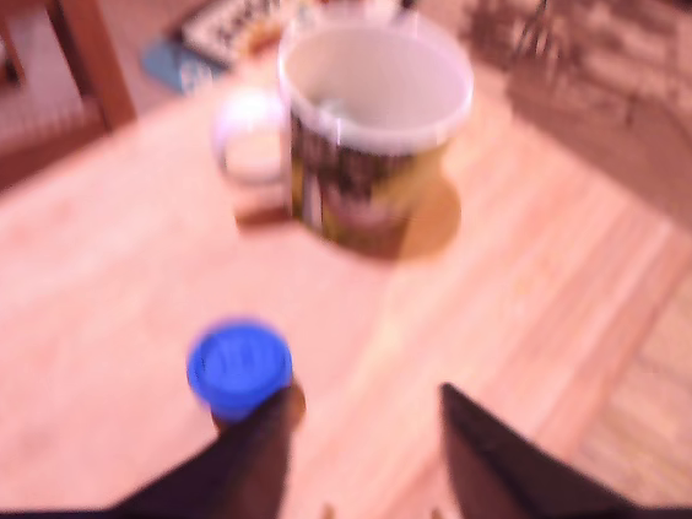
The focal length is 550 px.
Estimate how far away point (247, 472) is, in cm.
9.2
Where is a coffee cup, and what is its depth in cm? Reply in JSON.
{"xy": [369, 117], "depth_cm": 27.8}
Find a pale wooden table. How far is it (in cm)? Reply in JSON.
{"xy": [82, 350], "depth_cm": 22.4}
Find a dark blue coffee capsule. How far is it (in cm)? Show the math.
Location: (238, 367)
Edges: (198, 395), (279, 335)
Span in pixels = √((279 - 198)² + (395 - 335)²) = 101 px
True span ≈ 3.4 cm
Depth = focal length × true span / span in pixels = 550 × 3.4 / 101 = 18.5 cm
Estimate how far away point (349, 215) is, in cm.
25.0
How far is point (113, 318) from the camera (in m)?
0.233
